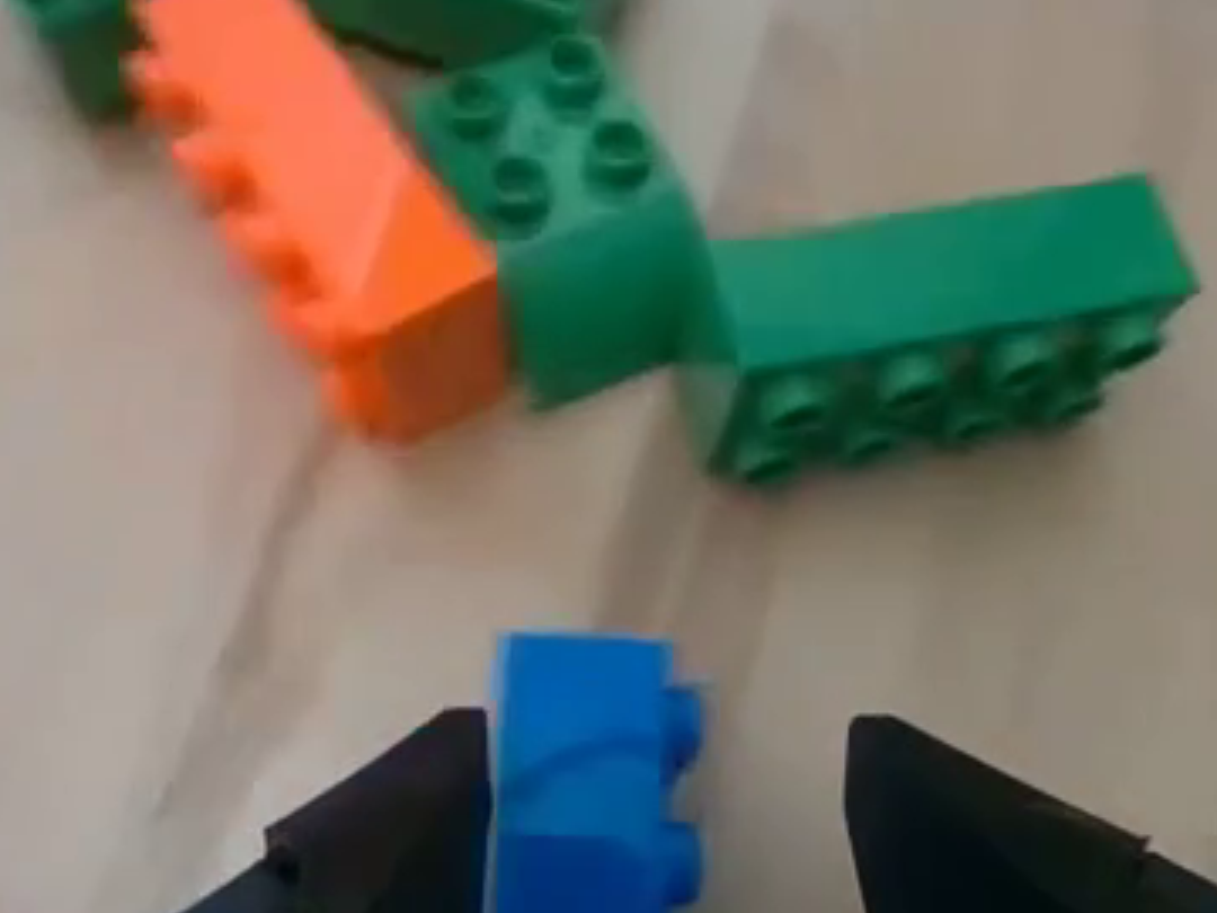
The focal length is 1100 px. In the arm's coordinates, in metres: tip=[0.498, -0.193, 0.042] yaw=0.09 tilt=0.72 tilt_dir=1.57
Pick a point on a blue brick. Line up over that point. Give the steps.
Blue brick: at (586, 901)
Where the gripper would land: (644, 799)
Gap right in the image ≈ -0.006 m
Gap up in the image ≈ -0.011 m
Image right, in the arm's axes = (cos(yaw), sin(yaw)) = (cos(0.09), sin(0.09)) = (0.996, 0.090)
Image up, in the arm's axes = (-sin(yaw), cos(yaw)) = (-0.090, 0.996)
Move = gap right * image right + gap up * image up = -0.006 * (0.996, 0.090) + (-0.011) * (-0.090, 0.996) = (-0.005, -0.011) m
Goal = tip + move = (0.498, -0.193) + (-0.005, -0.011) = (0.493, -0.204) m
Length of the move = sqrt((-0.005)^2 + (-0.011)^2) = 0.012 m
Lined up before the move (within 0.02 m)? 0.012 < 0.02, so yes
